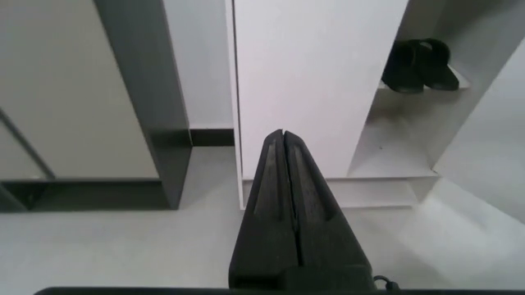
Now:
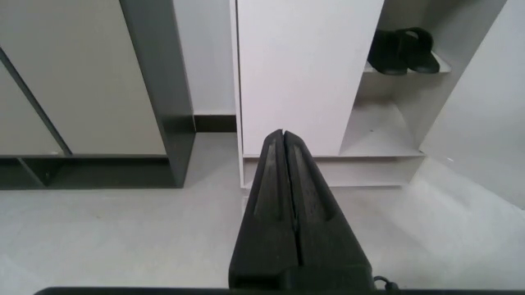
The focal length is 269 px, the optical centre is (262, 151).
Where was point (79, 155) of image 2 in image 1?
[64, 178]
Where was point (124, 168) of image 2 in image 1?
[114, 188]
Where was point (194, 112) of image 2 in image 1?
[189, 126]
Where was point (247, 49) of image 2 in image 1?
[247, 67]
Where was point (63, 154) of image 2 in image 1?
[46, 178]
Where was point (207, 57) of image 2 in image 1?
[203, 69]
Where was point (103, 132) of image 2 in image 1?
[89, 155]
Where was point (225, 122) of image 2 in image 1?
[224, 136]
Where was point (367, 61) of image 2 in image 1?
[382, 76]
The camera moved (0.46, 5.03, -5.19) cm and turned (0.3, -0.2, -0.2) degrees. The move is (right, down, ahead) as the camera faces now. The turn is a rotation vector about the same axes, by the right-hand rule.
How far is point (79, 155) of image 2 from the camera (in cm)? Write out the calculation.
Match in image 1: (64, 178)
Lens distortion: small
Corrected for the turn = (64, 178) rotated by (-0.3, 0.2, 0.2) degrees = (65, 179)
Disparity in y = 179 - 155 = 24 px
Pixels from centre = 179 - 151 = 28 px
Depth = (focal length * move down - pixels from centre * move ahead) / disparity = (269 * 5.03 - 28 * (-5.19)) / 24 = (1353.07 - (-145.32)) / 24 = 1498.39 / 24 = 62.4 cm
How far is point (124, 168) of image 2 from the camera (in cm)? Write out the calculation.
Match in image 1: (114, 188)
Lens distortion: small
Corrected for the turn = (114, 188) rotated by (-0.3, 0.2, 0.2) degrees = (115, 189)
Disparity in y = 189 - 168 = 21 px
Pixels from centre = 189 - 151 = 38 px
Depth = (focal length * move down - pixels from centre * move ahead) / disparity = (269 * 5.03 - 38 * (-5.19)) / 21 = (1353.07 - (-197.22)) / 21 = 1550.29 / 21 = 73.8 cm
